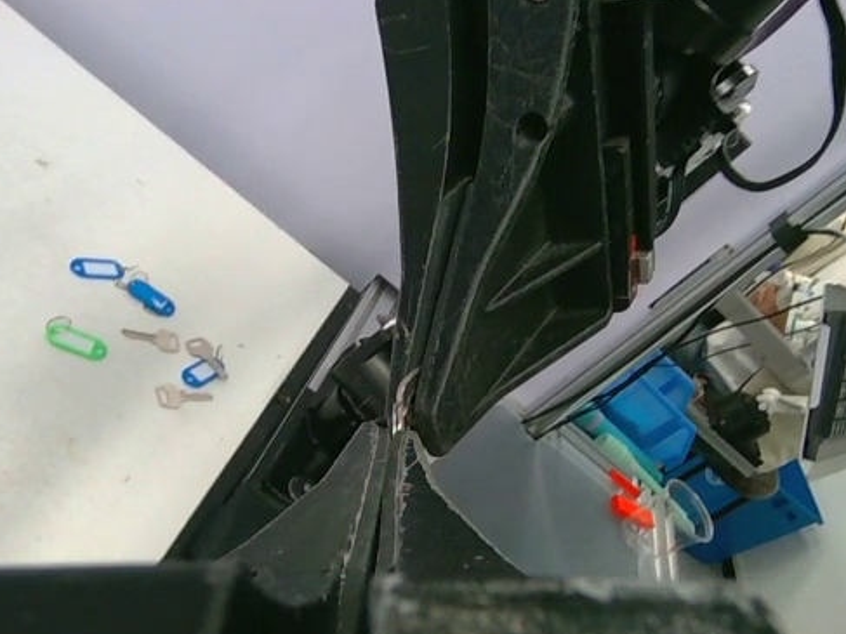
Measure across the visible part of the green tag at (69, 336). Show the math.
Physical span: about 5.3 cm
Endpoints: (47, 325), (107, 355)
Apparent span = sqrt((107 - 47)^2 + (355 - 325)^2) = 67 px
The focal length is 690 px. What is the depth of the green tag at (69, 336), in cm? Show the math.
Depth = focal length * physical span / apparent span = 690 * 5.3 / 67 = 54.6 cm
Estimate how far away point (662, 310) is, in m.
0.831
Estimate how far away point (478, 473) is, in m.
0.817
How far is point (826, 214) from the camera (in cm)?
71.8
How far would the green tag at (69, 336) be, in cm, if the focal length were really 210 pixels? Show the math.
Depth = focal length * physical span / apparent span = 210 * 5.3 / 67 = 16.6 cm
